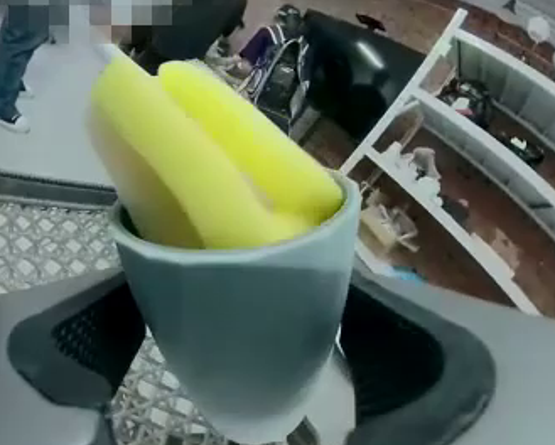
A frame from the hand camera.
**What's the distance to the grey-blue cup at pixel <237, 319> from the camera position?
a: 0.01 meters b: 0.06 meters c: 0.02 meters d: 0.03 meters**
b: 0.06 meters

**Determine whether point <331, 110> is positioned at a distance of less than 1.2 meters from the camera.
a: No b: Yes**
a: No

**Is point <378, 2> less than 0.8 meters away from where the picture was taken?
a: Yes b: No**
b: No

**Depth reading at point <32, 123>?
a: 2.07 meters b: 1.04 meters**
b: 1.04 meters

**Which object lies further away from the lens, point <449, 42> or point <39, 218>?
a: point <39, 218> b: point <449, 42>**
b: point <449, 42>

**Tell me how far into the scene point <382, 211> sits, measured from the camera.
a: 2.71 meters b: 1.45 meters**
b: 1.45 meters

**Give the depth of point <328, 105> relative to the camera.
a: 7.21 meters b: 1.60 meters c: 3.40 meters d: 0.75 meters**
b: 1.60 meters

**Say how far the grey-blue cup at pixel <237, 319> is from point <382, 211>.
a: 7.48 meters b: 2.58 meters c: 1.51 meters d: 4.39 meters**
c: 1.51 meters

